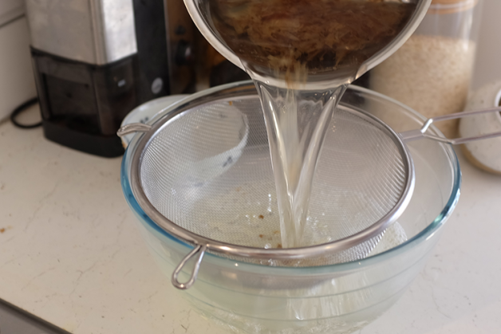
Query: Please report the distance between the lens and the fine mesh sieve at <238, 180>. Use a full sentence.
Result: The fine mesh sieve at <238, 180> sits 79.8 cm from the camera.
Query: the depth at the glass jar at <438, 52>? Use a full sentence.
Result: The z-distance from the camera to the glass jar at <438, 52> is 83.0 cm.
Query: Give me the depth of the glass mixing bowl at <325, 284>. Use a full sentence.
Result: The distance from the camera to the glass mixing bowl at <325, 284> is 63.8 cm.
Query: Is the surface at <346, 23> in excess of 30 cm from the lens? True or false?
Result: True.
